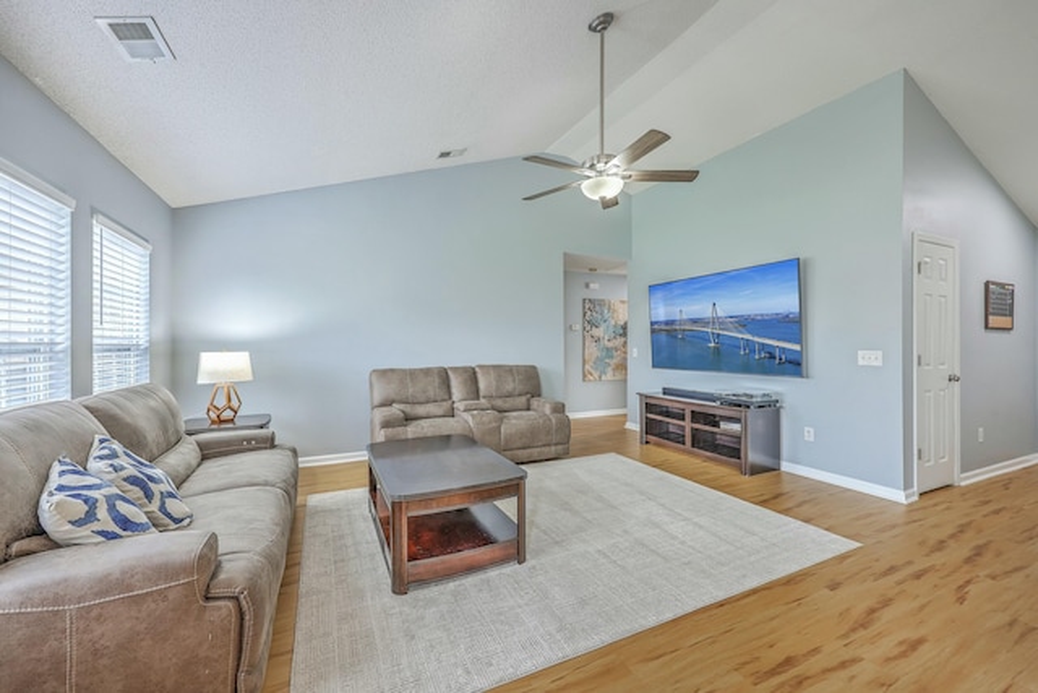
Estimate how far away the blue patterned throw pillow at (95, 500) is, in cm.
150.2
